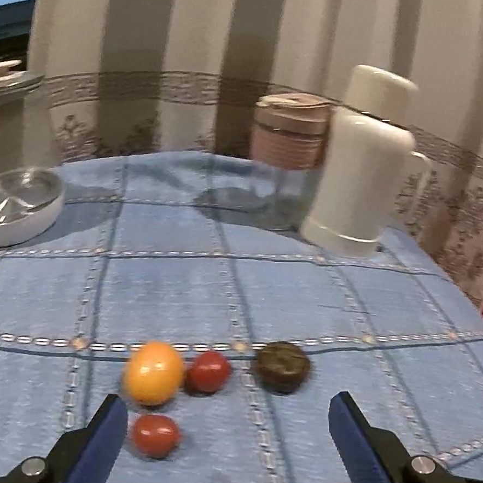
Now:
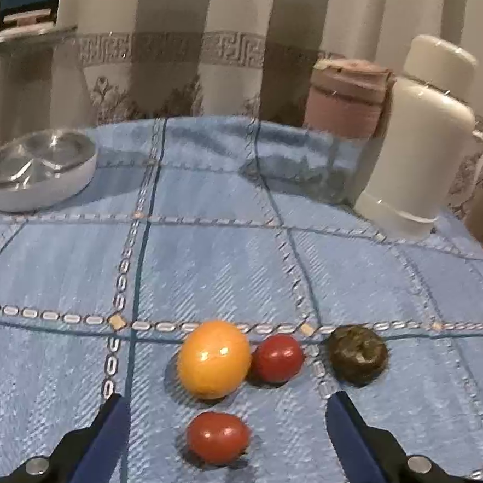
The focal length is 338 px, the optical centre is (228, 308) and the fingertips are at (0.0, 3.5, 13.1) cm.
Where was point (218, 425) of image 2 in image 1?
[155, 426]
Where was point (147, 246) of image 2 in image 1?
[106, 278]
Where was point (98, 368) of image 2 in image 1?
[62, 382]
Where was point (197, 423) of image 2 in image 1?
[138, 424]
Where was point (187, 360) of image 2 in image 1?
[132, 374]
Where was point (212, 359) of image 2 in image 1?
[151, 372]
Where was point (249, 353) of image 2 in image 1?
[184, 367]
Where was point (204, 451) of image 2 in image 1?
[144, 447]
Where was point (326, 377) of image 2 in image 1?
[254, 387]
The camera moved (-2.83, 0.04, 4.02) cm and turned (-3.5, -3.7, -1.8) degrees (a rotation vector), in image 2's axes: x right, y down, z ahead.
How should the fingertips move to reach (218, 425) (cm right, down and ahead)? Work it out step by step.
In image 1: (155, 426)
Lens distortion: too large to triangulate
Depth ≈ 14.8 cm
Right of the camera ≈ -0.5 cm
Down from the camera ≈ 5.3 cm
Offset = (right, down, depth) − fingertips = (-0.5, 5.3, 14.8) − (0.0, 3.5, 13.1) = (-0.5, 1.8, 1.7) cm
Between the fingers? no
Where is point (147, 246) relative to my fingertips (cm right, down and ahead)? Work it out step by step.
In image 1: (106, 278)
Lens distortion: too large to triangulate
Depth ≈ 26.4 cm
Right of the camera ≈ -6.5 cm
Down from the camera ≈ -5.0 cm
Offset = (right, down, depth) − fingertips = (-6.5, -5.0, 26.4) − (0.0, 3.5, 13.1) = (-6.5, -8.5, 13.3) cm
Between the fingers? no
